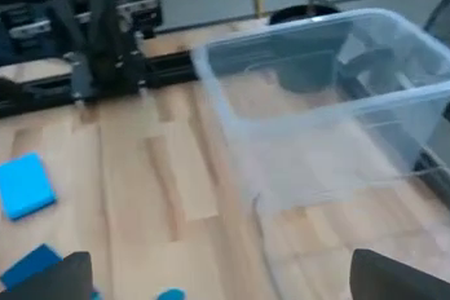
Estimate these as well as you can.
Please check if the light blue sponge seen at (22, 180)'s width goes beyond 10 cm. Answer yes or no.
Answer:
No.
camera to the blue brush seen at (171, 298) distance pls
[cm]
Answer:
40.8 cm.
